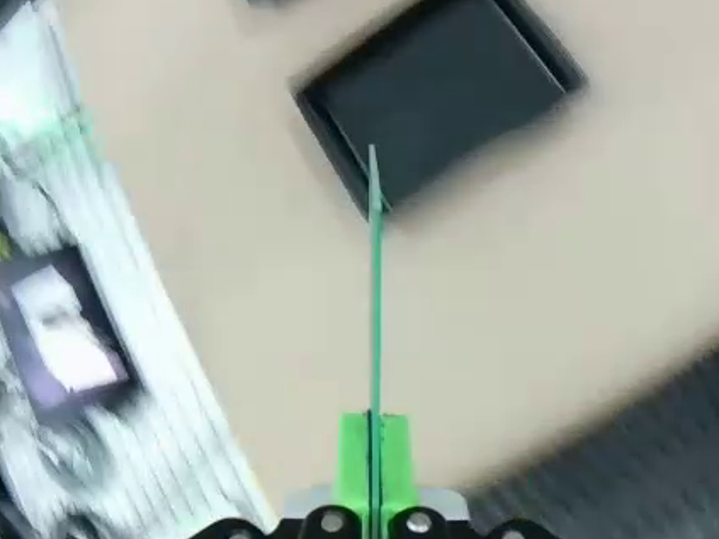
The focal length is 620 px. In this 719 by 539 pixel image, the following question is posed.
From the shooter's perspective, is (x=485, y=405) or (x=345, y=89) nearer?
(x=485, y=405)

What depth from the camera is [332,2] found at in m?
0.501

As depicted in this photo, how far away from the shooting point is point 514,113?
0.439 m

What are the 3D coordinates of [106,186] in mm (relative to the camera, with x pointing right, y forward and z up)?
(-339, 765, 113)

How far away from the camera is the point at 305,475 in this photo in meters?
0.489

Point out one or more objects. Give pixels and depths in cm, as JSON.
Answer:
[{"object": "small screen", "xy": [60, 332], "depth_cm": 70.0}]

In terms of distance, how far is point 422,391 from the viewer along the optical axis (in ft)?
1.497

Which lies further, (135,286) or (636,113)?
(135,286)

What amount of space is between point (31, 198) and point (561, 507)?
81.4 centimetres

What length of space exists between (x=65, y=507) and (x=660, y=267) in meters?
0.804

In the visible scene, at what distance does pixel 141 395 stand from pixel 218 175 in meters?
0.339

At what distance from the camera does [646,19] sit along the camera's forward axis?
1.339 ft

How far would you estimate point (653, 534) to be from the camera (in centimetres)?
36.3

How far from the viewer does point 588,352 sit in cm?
41.3

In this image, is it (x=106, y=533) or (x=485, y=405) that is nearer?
(x=485, y=405)

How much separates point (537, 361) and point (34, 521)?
0.787 metres

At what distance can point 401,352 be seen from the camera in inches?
18.26

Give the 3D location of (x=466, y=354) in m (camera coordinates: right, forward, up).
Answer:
(0.080, 0.445, -0.063)
